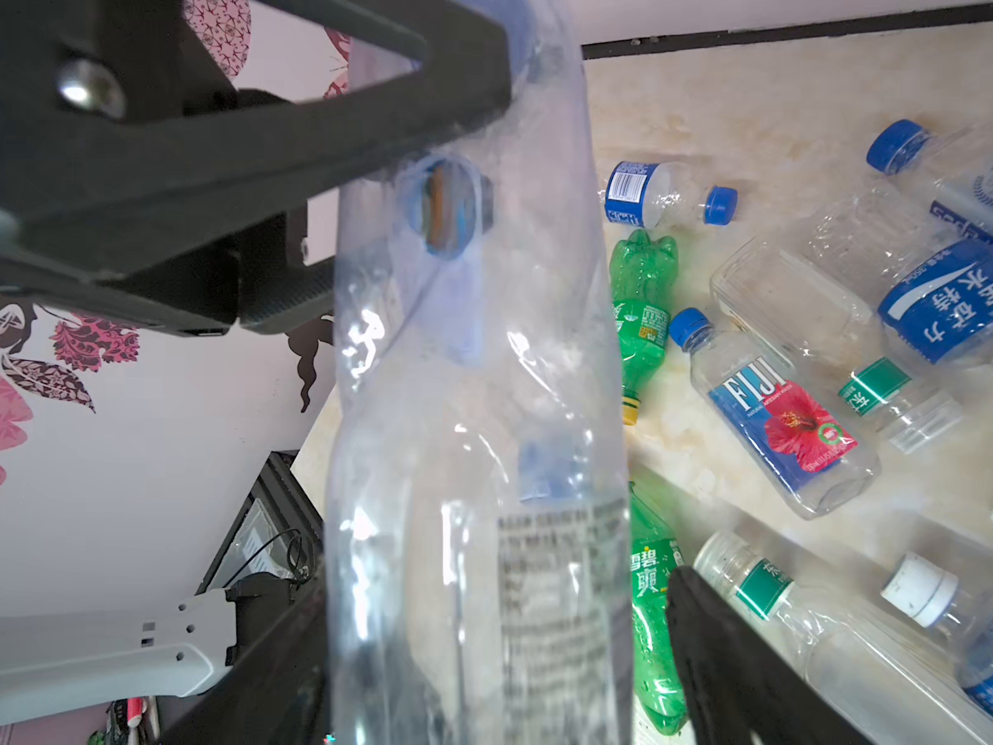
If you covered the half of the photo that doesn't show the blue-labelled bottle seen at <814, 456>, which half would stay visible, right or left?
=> right
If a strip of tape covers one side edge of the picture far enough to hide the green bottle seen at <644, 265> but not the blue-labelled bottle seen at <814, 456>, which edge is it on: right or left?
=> left
